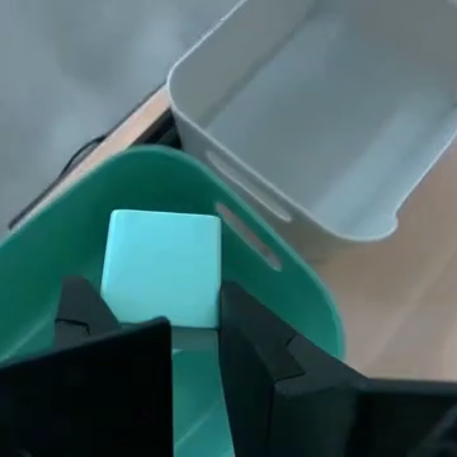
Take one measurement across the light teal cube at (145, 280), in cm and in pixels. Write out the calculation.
Real span ≈ 2.8 cm
Endpoints: (102, 278), (220, 286)
Span in the image = √((220 − 102)² + (286 − 278)²) = 118 px
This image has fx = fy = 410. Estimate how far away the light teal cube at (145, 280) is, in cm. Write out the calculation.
Distance from the camera = focal length × real span ÷ span in the image = 410 × 2.8 ÷ 118 = 9.7 cm
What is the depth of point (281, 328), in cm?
7.8
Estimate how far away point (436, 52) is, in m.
0.282
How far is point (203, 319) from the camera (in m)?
0.095
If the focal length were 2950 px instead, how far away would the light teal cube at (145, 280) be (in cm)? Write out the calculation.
Distance from the camera = focal length × real span ÷ span in the image = 2950 × 2.8 ÷ 118 = 70.0 cm
